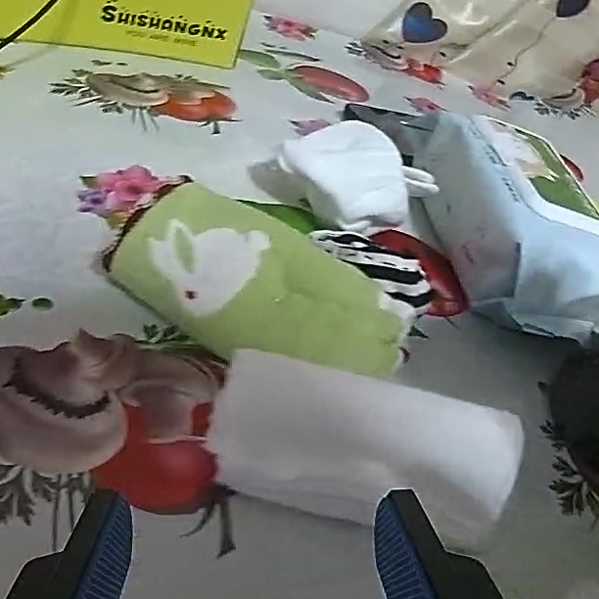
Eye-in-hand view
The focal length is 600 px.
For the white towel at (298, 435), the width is 46 millimetres.
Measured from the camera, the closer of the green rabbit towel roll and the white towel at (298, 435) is the white towel.
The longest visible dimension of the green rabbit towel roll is 108 millimetres.
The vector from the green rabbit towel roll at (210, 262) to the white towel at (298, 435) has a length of 71 millimetres.
